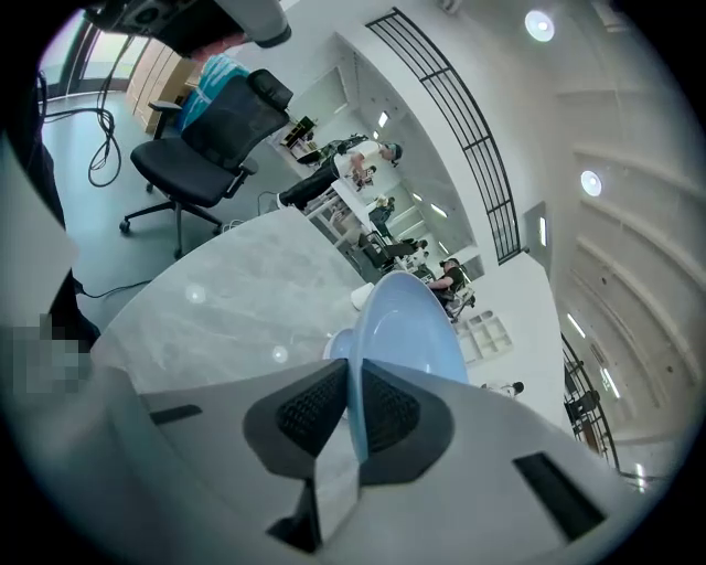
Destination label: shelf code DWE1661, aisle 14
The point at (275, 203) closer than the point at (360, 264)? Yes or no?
Yes
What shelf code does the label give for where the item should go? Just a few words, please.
Shelf code DWE1661
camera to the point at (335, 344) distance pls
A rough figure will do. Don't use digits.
Forty-one centimetres
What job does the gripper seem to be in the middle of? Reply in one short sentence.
It seems to be picking up or moving a light blue dish at the table.
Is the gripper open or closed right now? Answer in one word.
Closed
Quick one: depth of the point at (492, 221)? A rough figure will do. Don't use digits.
Three hundred eleven centimetres
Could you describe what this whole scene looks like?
A fisheye view looks out over a pale, marbled round-edged table in a bright white room, with a gripper holding a light blue dish in the foreground. A black office chair stands on the grey-green floor to the left, and several people are around other work areas in the background. Round and strip lights shine from the ceiling, and black railings run along the upper level.
